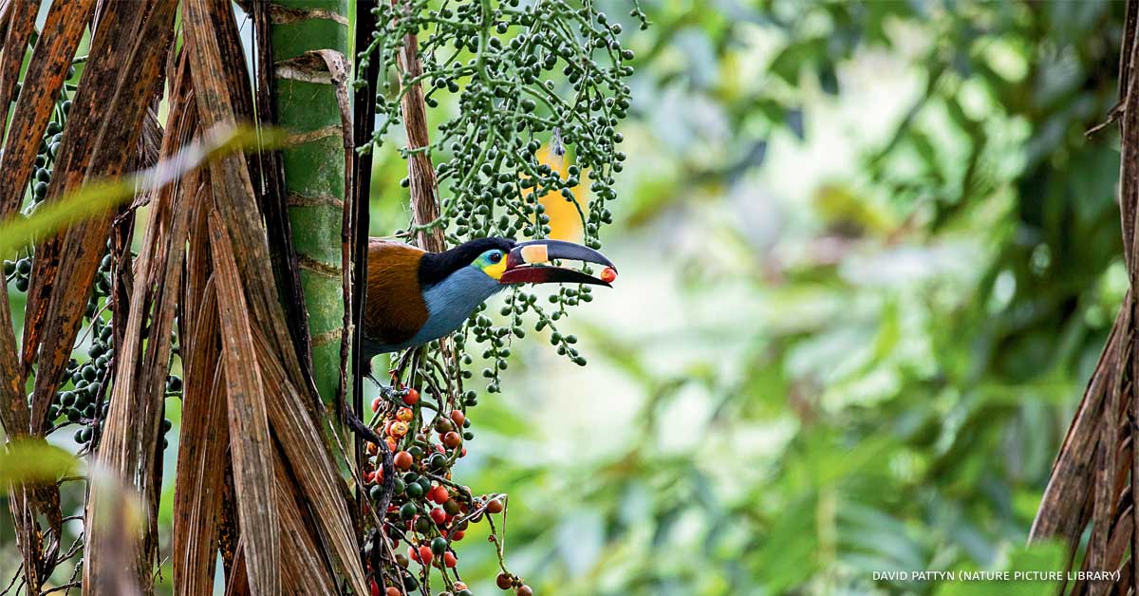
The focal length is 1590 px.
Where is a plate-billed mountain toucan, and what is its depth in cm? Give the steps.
Position in the image: (455, 284)
Endpoints: (365, 307), (598, 251)
Span in the image = √((598 − 365)² + (307 − 251)²) = 240 px
True span ≈ 19.5 cm
Distance from the camera = focal length × true span ÷ span in the image = 1590 × 19.5 ÷ 240 = 129.2 cm
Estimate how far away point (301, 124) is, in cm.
100.5
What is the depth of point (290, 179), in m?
1.01
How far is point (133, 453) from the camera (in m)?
0.96
